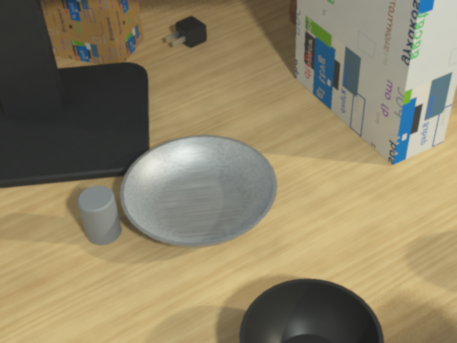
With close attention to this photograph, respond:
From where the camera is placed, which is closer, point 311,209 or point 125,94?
point 311,209

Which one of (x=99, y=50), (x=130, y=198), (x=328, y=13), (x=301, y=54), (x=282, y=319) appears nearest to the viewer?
(x=282, y=319)

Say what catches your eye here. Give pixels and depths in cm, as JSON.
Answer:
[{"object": "charger", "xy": [188, 32], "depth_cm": 73.9}, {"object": "cylinder", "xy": [99, 215], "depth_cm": 52.6}]

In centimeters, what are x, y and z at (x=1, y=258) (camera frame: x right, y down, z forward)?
(-18.2, 7.0, 54.6)

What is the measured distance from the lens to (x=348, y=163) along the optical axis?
0.607 m

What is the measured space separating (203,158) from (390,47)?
0.605 feet

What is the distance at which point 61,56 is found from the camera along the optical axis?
0.751 meters

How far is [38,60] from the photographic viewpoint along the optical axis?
2.038 ft

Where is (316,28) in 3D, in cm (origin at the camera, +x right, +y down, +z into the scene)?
(8.2, -13.2, 63.0)

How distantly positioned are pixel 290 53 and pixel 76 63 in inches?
9.16

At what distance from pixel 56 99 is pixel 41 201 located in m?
0.113

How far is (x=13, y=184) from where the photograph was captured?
600 millimetres

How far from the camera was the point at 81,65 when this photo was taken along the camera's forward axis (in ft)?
2.426

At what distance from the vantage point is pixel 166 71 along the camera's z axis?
28.52 inches

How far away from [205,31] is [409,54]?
287 millimetres

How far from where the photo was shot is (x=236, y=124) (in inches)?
25.75

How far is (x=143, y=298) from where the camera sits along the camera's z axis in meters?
0.511

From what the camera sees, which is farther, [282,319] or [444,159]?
[444,159]
